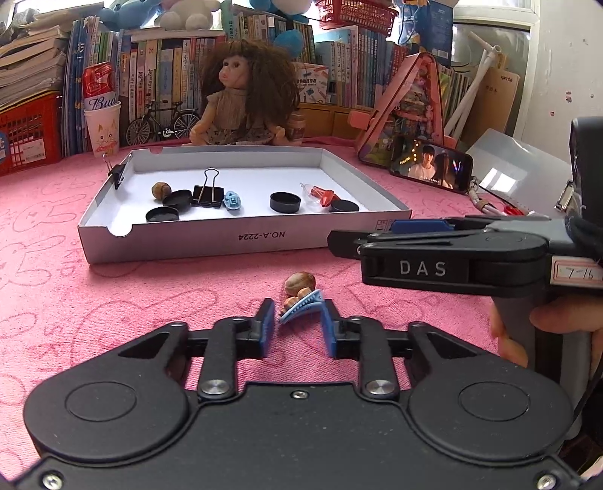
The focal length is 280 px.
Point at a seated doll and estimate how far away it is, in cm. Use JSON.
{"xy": [250, 92], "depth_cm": 45.7}
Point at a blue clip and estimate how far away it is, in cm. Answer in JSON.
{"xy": [231, 199], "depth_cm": 27.5}
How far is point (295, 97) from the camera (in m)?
0.488
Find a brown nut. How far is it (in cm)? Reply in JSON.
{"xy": [298, 281], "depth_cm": 18.0}
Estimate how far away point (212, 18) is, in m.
0.469
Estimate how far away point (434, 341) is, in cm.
8.6
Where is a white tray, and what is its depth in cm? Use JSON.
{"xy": [116, 232], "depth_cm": 17.7}
